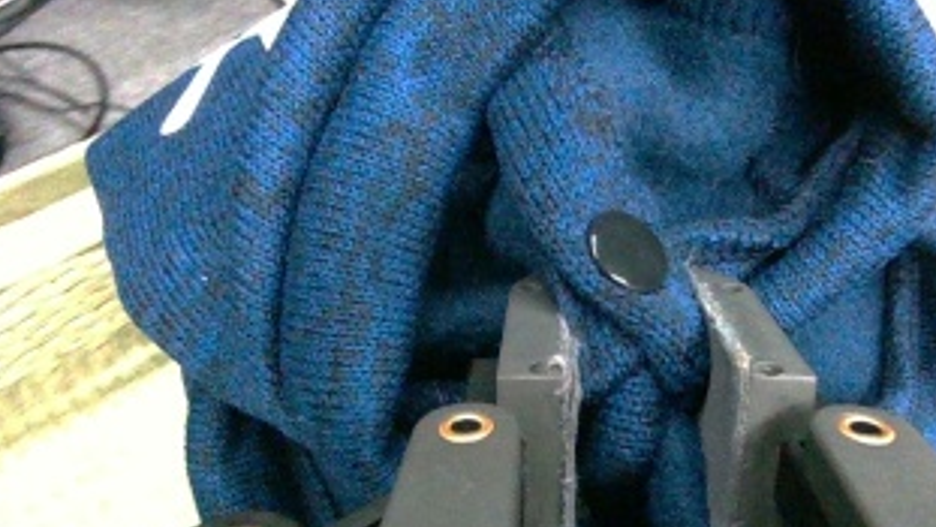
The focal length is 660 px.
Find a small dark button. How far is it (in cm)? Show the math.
Position in the image: (627, 254)
Edge pixels: (590, 232), (665, 270)
Apparent size = √((665 - 590)² + (270 - 232)²) = 84 px
True size ≈ 1.2 cm
Distance = focal length · true size / apparent size = 660 · 1.2 / 84 = 9.4 cm
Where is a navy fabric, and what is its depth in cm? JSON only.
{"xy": [528, 76], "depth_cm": 9.0}
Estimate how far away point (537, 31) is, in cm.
8.8
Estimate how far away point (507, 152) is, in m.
0.089
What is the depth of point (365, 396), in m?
0.087
